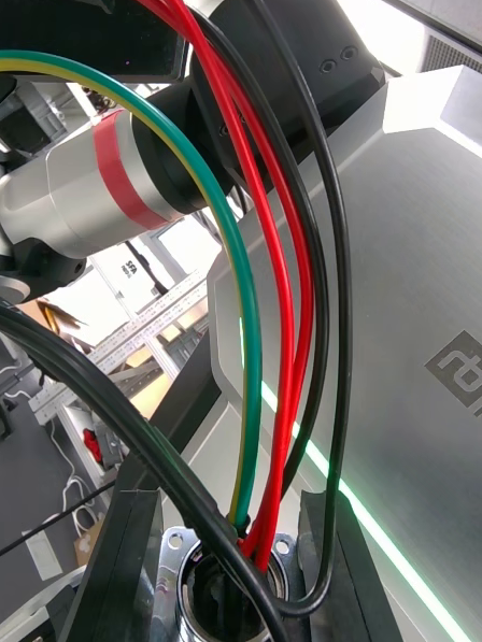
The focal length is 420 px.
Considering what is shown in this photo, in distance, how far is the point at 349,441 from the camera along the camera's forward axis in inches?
5.64

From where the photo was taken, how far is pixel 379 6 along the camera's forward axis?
2242mm

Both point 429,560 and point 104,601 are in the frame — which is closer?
point 104,601

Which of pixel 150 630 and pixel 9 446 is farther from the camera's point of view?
pixel 9 446

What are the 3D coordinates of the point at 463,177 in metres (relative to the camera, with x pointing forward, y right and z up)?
(0.137, 0.073, 0.047)

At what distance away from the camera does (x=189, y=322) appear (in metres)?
3.19

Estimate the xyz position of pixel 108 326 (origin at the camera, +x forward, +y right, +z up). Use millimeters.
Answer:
(3402, -1069, -42)

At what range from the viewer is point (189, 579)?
0.283 ft

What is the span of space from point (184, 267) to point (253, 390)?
11.736ft

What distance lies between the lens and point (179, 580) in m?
0.09

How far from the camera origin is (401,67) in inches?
94.06

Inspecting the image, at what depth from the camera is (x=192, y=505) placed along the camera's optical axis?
0.07m

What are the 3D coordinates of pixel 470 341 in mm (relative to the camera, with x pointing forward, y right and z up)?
(128, 70, -6)

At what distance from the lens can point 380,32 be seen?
235.0 cm

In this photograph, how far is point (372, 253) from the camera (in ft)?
0.48

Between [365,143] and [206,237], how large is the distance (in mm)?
3651

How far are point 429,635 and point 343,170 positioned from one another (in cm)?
15.4

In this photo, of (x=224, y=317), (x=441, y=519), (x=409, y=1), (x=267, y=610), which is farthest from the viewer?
(x=409, y=1)

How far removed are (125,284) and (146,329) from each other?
70.8 cm

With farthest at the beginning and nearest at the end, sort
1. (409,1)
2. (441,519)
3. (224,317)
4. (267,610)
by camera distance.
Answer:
1. (409,1)
2. (224,317)
3. (441,519)
4. (267,610)

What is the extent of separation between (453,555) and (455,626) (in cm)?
1.9

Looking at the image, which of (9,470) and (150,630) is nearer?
(150,630)

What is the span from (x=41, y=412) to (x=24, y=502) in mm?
542
